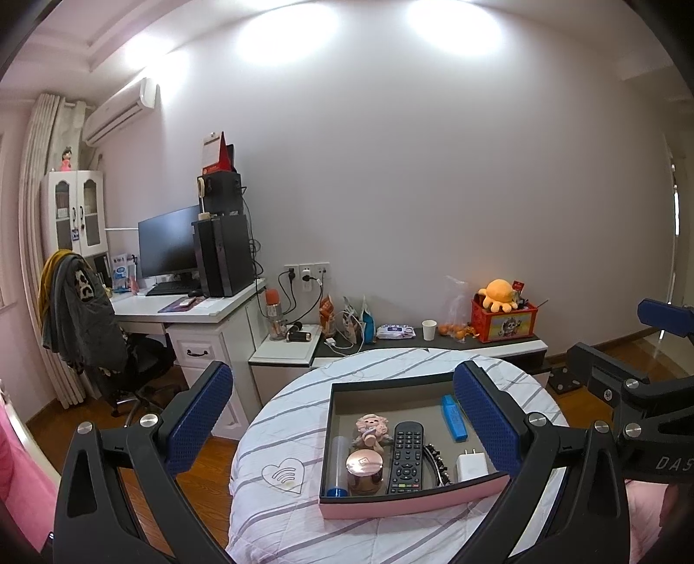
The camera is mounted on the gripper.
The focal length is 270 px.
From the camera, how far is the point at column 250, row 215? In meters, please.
The depth is 1.374 meters.
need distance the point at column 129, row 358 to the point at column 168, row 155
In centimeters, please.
125.4 centimeters
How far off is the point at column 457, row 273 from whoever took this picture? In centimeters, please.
I'd estimate 132.2 centimeters.
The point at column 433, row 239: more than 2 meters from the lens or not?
Nope
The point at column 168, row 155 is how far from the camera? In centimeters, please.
Looks like 132.0 centimeters.
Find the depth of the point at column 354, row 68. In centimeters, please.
The point at column 354, row 68 sits about 110.7 centimeters away.
